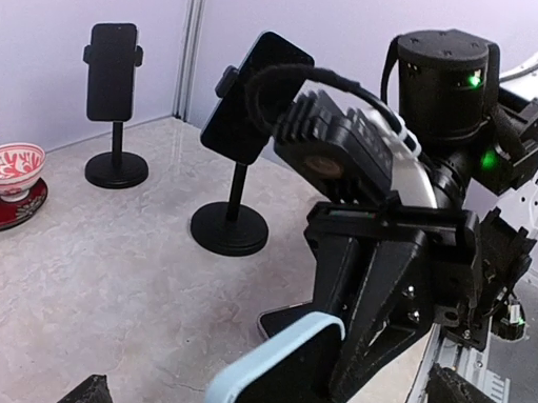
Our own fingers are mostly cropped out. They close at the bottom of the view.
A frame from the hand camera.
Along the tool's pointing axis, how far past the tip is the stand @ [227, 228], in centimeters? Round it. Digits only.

39

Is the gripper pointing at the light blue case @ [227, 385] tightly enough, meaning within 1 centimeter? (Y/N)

N

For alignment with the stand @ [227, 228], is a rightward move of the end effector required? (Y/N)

N

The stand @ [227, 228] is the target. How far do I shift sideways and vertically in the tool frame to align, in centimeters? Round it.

left 5, then down 16

